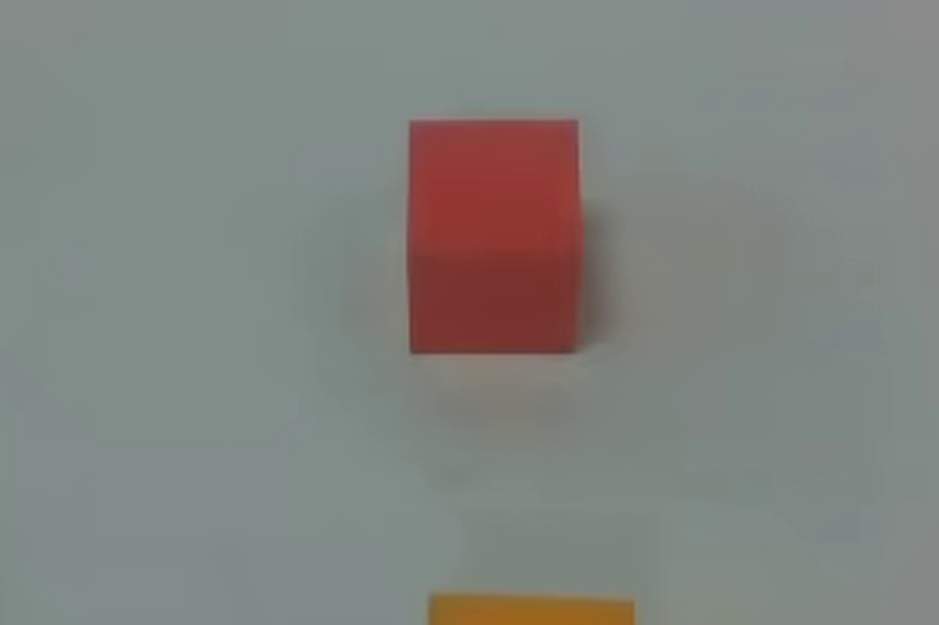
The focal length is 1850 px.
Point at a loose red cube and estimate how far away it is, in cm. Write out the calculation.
Location: (494, 232)
Endpoints: (495, 121), (495, 352)
Size in pixels = 352 - 121 = 231 px
Real size ~ 5.4 cm
Depth = focal length * real size / size in pixels = 1850 * 5.4 / 231 = 43.2 cm
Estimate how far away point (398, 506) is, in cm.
42.1
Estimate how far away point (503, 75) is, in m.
0.505
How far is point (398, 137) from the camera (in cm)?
49.4
